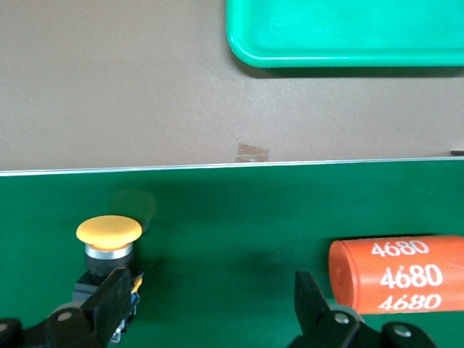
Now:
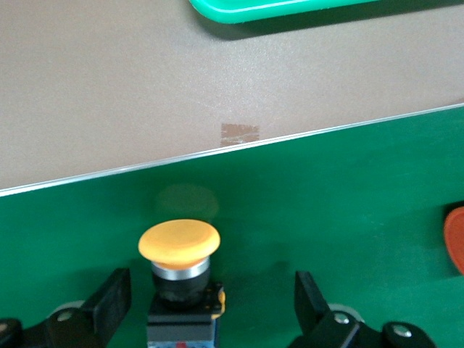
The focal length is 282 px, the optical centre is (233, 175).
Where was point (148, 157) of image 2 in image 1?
[174, 161]
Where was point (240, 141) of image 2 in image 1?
[252, 160]
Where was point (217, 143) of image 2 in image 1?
[233, 158]
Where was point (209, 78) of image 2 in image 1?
[235, 105]
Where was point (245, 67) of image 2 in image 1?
[265, 101]
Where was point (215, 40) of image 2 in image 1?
[244, 76]
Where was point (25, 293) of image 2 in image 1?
[67, 251]
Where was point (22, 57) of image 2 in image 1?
[91, 67]
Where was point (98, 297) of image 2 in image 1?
on the gripper
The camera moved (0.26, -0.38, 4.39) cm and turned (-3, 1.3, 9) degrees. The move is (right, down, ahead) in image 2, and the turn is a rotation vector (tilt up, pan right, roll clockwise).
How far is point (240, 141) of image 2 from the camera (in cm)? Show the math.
In image 1: (252, 160)
Lens distortion: small
With the camera's turn undone = (252, 160) rotated by (3, -1.3, -9) degrees = (242, 143)
Shift in x = 242 - 240 = 2 px, too small to triangulate
Depth ~ 21.8 cm
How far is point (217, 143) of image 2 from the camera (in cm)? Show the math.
In image 1: (233, 158)
Lens distortion: small
With the camera's turn undone = (233, 158) rotated by (3, -1.3, -9) degrees = (223, 144)
Shift in x = 223 - 217 = 6 px, too small to triangulate
Depth ~ 21.8 cm
